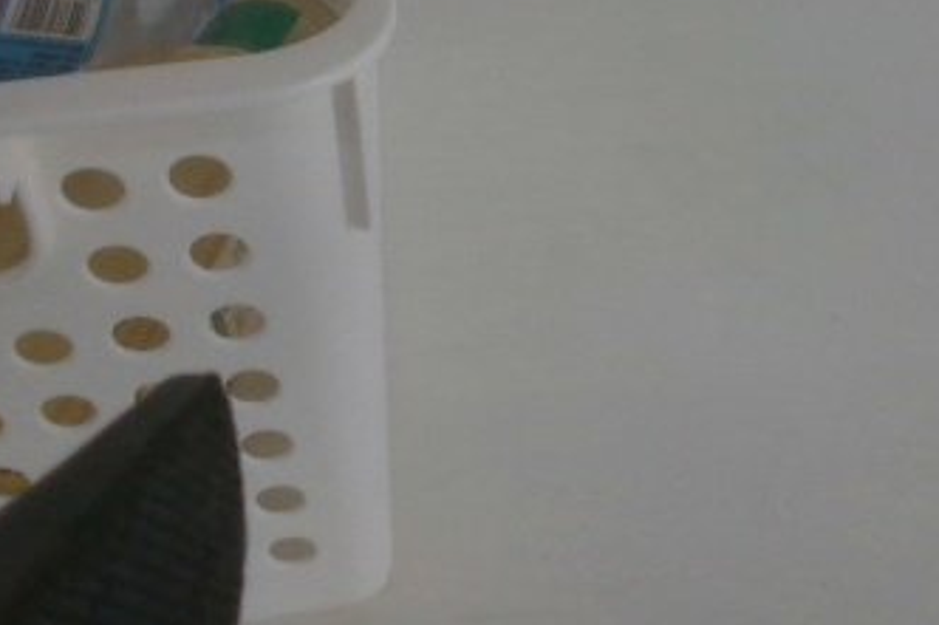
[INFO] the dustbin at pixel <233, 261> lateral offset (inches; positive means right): -2.4
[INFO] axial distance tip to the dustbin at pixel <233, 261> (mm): 80
